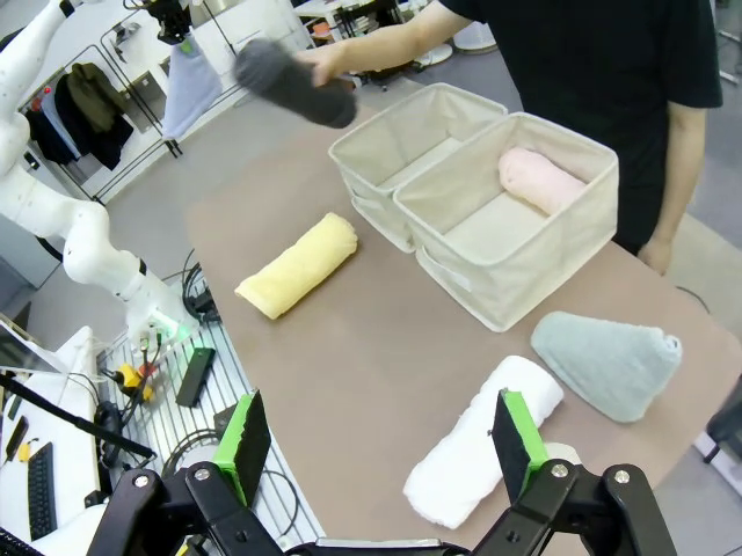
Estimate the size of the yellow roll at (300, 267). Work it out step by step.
Actual size ~ 21.5 cm
Edges: (254, 304), (351, 227)
Size in pixels = sqrt((351 - 254)**2 + (304 - 227)**2) = 124 px
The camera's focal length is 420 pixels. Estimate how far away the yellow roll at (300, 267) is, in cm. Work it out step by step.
Depth = focal length * actual size / size in pixels = 420 * 21.5 / 124 = 72.8 cm
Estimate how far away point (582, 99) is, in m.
0.58
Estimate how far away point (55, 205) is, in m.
0.72
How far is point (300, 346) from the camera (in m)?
0.69
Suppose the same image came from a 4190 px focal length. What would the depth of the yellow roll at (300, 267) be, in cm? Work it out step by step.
Depth = focal length * actual size / size in pixels = 4190 * 21.5 / 124 = 726.5 cm
